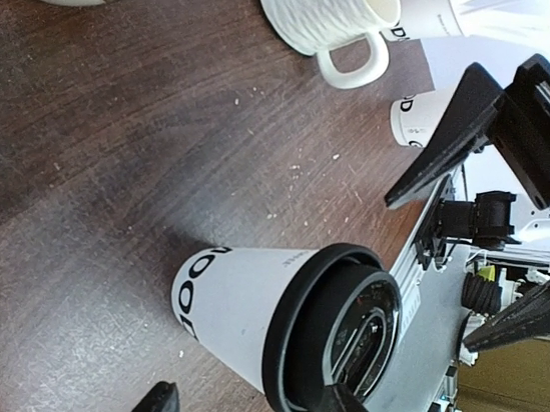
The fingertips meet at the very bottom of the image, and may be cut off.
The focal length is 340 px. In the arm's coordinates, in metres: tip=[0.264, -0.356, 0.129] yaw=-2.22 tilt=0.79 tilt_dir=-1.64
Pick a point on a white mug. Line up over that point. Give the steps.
White mug: pixel (320, 13)
Where the gripper would land: (118, 310)
Offset right in the picture: about 0.121 m
Offset up in the picture: about 0.210 m
Picture right, in the arm's axes = (cos(yaw), sin(yaw)) = (cos(-2.22), sin(-2.22)) = (-0.605, -0.797)
Picture up, in the arm's axes = (-sin(yaw), cos(yaw)) = (0.797, -0.605)
Move = offset right * picture right + offset up * picture up = 0.121 * (-0.605, -0.797) + 0.210 * (0.797, -0.605) = (0.094, -0.223) m
Goal = tip + move = (0.264, -0.356) + (0.094, -0.223) = (0.358, -0.579) m
Distance to move = sqrt(0.094^2 + (-0.223)^2) = 0.242 m
Lined up before moving (within 0.02 m)? 0.242 >= 0.02, so no
